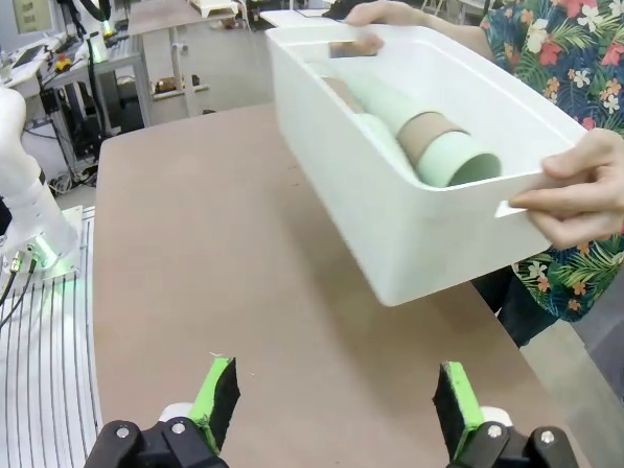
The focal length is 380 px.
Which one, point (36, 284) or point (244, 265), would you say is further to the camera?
point (36, 284)

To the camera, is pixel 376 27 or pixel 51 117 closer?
pixel 376 27

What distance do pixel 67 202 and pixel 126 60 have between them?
3.150 feet

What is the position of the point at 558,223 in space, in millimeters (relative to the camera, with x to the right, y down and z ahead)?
(187, -10, 242)

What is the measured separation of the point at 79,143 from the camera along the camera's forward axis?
2146mm

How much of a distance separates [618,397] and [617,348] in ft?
0.961

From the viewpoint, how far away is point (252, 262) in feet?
1.985

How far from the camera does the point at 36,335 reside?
0.622m

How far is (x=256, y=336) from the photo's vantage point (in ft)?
1.672

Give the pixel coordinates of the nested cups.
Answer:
(421, 135)

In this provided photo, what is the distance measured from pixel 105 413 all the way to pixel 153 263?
0.871 feet

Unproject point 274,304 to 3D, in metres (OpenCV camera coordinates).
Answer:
(-0.056, 0.105, 0.549)

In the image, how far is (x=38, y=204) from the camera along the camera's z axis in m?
0.670

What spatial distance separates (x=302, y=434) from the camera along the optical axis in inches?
16.26

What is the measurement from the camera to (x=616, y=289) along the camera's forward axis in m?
1.678

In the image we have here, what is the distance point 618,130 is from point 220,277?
62.5cm

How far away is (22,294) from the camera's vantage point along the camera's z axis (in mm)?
647

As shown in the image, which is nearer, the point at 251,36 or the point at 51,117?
the point at 51,117
